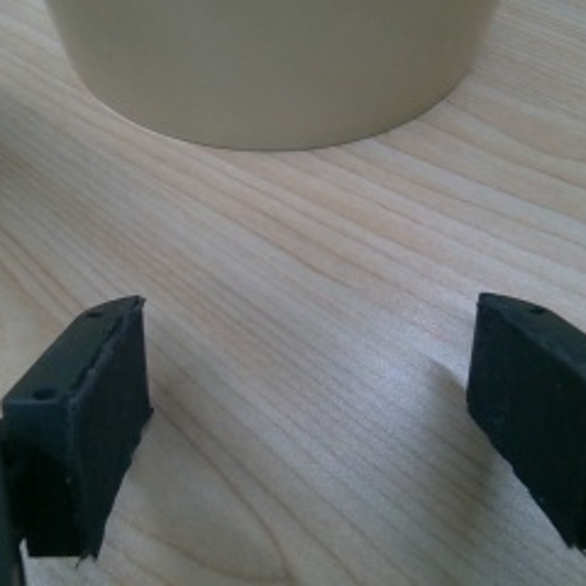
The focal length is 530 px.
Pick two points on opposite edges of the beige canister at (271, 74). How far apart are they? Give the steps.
Physical size ~ 10.6 cm
Edge pixels: (79, 74), (462, 74)
Size in the image = 462 - 79 = 383 px
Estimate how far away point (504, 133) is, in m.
0.143
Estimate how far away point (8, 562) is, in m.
0.045
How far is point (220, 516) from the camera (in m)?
0.095
